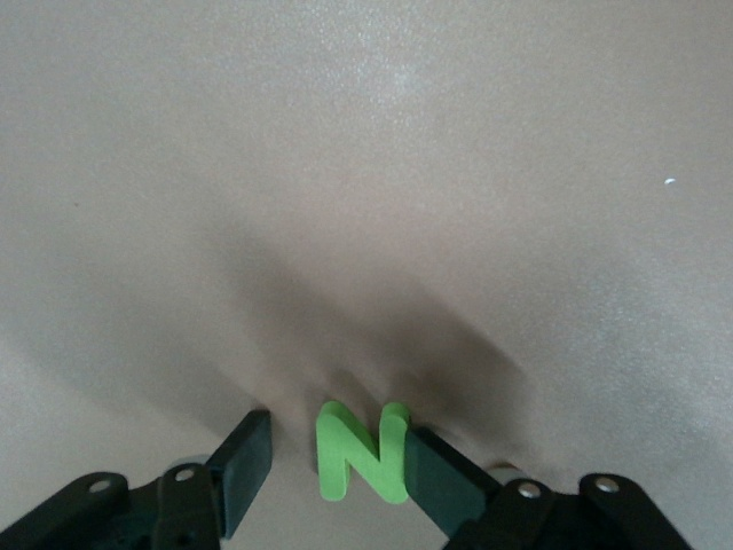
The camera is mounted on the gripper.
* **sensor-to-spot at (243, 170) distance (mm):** 135
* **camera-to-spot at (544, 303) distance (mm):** 133
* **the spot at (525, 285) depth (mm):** 133
